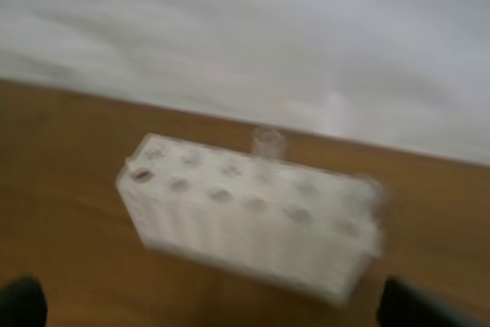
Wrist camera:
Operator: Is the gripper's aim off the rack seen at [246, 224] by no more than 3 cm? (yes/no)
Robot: no
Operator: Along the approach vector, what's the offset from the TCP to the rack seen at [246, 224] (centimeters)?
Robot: ~13.2 cm
